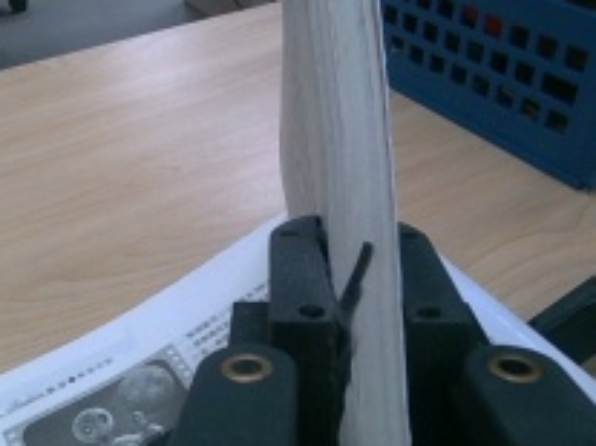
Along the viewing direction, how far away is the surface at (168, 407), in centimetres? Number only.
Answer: 20.7
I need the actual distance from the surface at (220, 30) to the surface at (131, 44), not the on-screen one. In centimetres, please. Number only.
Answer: 7.2
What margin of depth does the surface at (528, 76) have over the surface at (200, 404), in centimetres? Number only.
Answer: 27.2
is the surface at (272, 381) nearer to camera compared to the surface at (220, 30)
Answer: Yes
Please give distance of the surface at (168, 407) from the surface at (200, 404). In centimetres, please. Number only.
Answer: 15.0
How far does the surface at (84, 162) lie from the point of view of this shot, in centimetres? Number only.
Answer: 35.3
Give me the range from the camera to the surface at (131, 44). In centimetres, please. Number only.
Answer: 47.9
